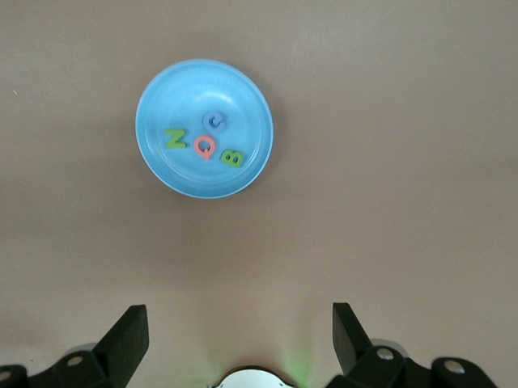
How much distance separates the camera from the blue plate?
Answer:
That's 0.460 metres.
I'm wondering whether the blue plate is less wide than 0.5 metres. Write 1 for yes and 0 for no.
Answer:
1
